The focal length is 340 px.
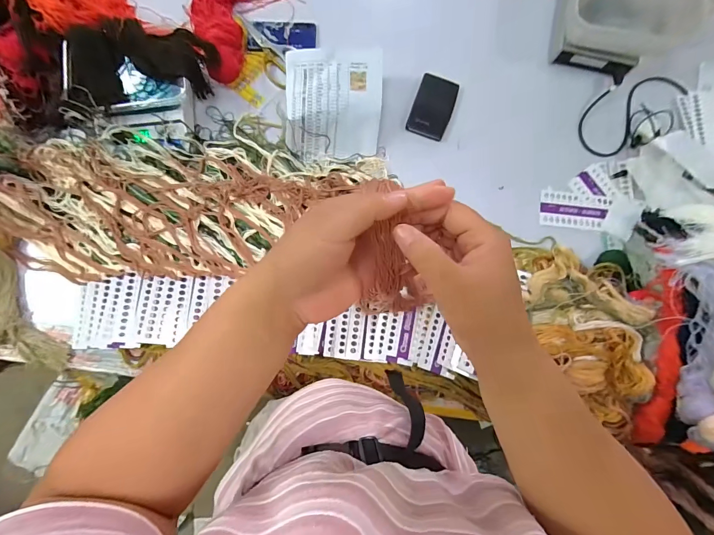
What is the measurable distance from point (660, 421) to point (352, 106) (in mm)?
872

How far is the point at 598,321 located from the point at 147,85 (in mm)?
1035

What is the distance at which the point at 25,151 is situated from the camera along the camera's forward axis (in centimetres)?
73.7

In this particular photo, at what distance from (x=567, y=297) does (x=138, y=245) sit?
2.919 ft

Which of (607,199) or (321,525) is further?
(607,199)

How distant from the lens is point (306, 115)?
721 millimetres

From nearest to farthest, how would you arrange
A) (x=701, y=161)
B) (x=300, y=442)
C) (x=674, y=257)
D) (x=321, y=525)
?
1. (x=321, y=525)
2. (x=300, y=442)
3. (x=674, y=257)
4. (x=701, y=161)

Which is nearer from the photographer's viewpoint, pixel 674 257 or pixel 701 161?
pixel 674 257

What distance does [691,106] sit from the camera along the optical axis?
2.667 feet

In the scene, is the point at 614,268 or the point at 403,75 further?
the point at 403,75

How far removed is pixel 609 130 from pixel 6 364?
4.787 ft

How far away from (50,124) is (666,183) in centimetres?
138.6

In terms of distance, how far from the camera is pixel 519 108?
2.609ft

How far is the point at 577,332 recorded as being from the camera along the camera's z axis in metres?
0.680

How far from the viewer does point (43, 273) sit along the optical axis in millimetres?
733

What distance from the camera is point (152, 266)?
699 millimetres

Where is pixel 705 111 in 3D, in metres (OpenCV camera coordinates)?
(0.815, -0.364, 0.800)

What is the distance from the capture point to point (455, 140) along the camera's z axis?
2.620ft

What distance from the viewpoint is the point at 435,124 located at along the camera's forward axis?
79.9 cm

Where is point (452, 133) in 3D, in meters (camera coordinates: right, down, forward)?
(0.223, -0.313, 0.800)

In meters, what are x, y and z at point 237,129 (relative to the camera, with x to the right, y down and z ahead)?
(-0.275, -0.316, 0.785)

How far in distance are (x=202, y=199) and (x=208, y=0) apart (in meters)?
0.454

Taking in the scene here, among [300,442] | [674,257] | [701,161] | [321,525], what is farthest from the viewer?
[701,161]
